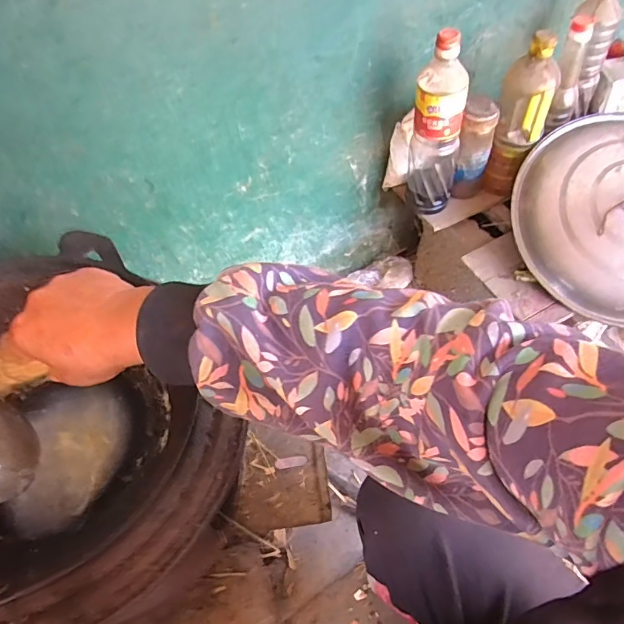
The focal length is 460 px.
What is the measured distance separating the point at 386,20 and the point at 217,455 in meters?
0.648

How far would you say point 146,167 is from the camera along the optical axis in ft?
2.285

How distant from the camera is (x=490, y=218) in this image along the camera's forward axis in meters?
0.891

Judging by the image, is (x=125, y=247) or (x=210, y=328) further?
(x=125, y=247)

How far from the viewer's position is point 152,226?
75.9 cm

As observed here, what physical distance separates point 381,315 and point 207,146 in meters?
0.538

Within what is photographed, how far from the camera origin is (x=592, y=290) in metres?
0.698

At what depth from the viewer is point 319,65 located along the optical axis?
72.7 cm

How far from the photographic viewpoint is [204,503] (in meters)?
0.454

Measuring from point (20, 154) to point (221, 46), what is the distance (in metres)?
0.267

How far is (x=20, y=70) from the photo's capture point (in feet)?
1.844

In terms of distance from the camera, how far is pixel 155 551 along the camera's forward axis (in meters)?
0.431

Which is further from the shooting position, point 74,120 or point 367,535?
point 74,120

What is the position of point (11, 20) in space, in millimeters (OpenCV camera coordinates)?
(-282, -268, 536)

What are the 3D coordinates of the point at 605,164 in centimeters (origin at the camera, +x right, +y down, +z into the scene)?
(46.9, -22.7, 74.2)

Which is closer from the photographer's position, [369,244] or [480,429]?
[480,429]

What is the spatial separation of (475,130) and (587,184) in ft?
0.644

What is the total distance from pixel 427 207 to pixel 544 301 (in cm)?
27.3

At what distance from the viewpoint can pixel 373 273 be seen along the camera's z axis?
3.422ft

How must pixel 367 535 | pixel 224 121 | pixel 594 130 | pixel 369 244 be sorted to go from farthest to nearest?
pixel 369 244
pixel 594 130
pixel 224 121
pixel 367 535

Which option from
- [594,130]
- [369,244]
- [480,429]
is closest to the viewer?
[480,429]

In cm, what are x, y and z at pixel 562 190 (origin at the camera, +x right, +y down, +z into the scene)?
(40.2, -18.7, 74.3)

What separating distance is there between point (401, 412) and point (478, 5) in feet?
2.543
